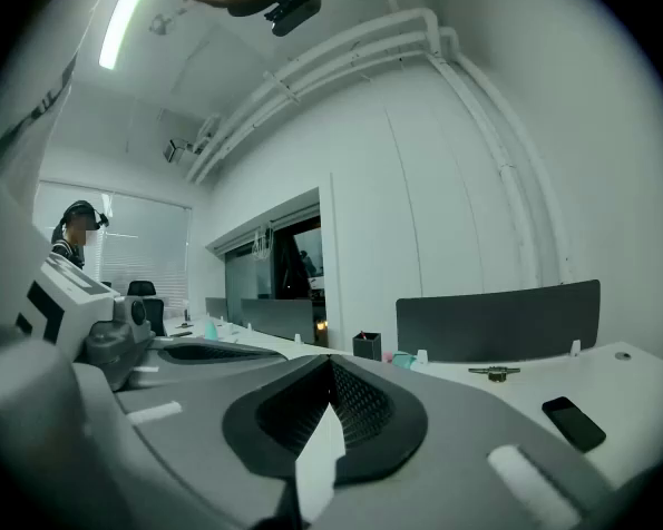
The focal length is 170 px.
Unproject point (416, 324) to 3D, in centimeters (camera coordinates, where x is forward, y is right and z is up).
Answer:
(55.3, 30.6, -21.5)

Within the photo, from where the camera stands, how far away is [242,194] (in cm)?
163.0

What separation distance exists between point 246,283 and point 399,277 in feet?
6.07

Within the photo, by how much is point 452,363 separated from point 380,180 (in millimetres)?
952

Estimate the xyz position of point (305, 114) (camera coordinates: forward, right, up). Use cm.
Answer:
(124.8, -23.5, 140.5)

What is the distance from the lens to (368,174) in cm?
94.0

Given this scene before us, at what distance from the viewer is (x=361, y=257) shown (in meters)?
0.94

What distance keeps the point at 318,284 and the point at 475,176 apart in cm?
144.3

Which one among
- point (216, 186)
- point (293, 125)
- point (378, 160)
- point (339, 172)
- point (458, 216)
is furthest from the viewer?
point (216, 186)

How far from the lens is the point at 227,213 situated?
1778 millimetres

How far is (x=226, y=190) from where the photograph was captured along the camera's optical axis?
6.094 feet

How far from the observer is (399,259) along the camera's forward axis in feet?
2.75

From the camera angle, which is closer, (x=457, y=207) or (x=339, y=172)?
(x=457, y=207)

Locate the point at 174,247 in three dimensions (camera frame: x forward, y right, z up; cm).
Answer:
(172.4, -205.8, 23.1)

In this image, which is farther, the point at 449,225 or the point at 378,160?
the point at 378,160

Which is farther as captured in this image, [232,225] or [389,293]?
[232,225]

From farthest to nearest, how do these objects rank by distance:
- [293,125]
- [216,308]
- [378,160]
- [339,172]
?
[216,308]
[293,125]
[339,172]
[378,160]

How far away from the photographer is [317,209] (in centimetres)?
127.8

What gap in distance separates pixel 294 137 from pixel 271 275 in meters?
1.32

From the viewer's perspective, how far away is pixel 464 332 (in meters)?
0.46

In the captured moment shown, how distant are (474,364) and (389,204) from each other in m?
0.83

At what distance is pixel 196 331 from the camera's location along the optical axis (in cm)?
108.1

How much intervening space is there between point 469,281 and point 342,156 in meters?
1.06
